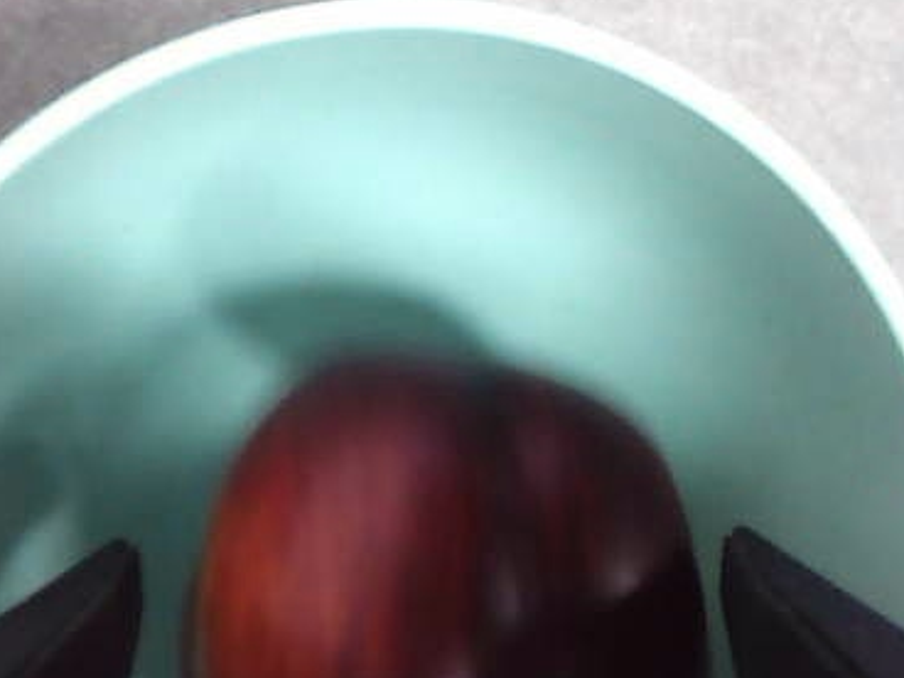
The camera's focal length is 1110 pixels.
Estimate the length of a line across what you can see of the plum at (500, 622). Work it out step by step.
Real size ≈ 5.4 cm
Edge pixels: (187, 622), (703, 622)
Apparent size = 703 − 187 = 516 px
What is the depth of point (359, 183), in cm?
14.8
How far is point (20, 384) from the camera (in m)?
0.131
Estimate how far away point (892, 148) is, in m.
0.185
